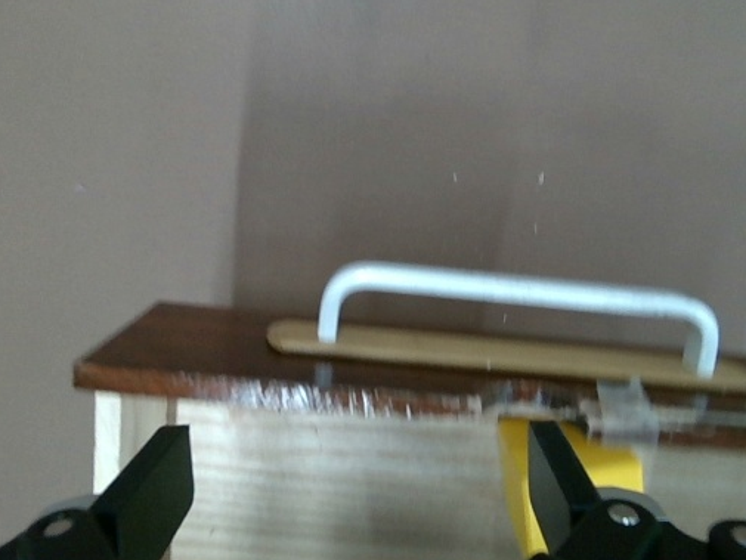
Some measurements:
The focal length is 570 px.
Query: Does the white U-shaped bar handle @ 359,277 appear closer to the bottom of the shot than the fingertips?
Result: No
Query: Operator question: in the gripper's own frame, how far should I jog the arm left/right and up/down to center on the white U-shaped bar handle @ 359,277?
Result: Left by 3 mm and up by 32 mm
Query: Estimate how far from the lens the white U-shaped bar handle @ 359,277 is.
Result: 222 mm
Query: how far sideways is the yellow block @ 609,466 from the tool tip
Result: Right by 95 mm
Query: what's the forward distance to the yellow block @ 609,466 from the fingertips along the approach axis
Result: 56 mm
